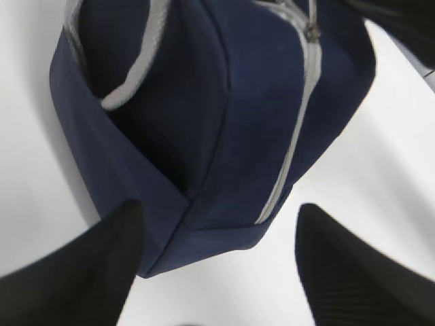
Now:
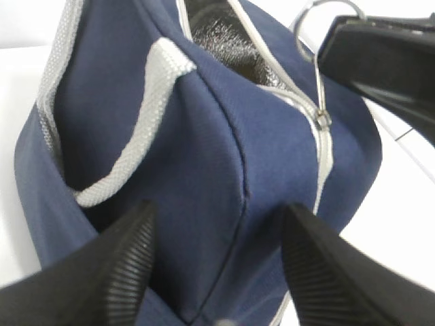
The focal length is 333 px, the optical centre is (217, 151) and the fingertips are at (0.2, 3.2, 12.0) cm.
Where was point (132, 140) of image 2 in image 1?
[141, 49]
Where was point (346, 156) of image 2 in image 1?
[336, 68]
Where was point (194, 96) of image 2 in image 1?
[189, 6]
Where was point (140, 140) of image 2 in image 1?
[147, 50]
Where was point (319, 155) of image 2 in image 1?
[307, 65]
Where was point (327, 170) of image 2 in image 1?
[315, 78]
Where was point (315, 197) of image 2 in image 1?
[300, 102]
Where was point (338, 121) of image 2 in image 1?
[332, 38]
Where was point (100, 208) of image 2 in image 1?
[120, 110]
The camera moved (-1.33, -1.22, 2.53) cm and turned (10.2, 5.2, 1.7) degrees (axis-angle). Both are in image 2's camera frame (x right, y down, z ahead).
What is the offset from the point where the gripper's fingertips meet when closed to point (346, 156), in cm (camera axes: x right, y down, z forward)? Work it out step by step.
Same point in image 1: (336, 68)
Lens distortion: small
Corrected for the turn = (336, 68) rotated by (-10.2, -5.2, -1.7) degrees = (299, 127)
Parallax in x = 299 - 346 = -47 px
Pixels from centre = 299 - 217 = 82 px
Depth = (focal length * move right - pixels from centre * move ahead) / parallax = (333 * (-1.33) - 82 * 2.53) / (-47) = (-442.89 - 207.46) / (-47) = -650.35 / (-47) = 13.8 cm
Right of the camera = (x - centre x) * depth / focal length = (346 - 217) * 13.8 / 333 = 5.3 cm
Down from the camera = (y - centre y) * depth / focal length = (156 - 151) * 13.8 / 333 = 0.2 cm
From the fingertips = (right, down, depth) - fingertips = (5.3, 0.2, 13.8) - (0.2, 3.2, 12.0) = (5.1, -3.0, 1.8) cm
Between the fingers? no
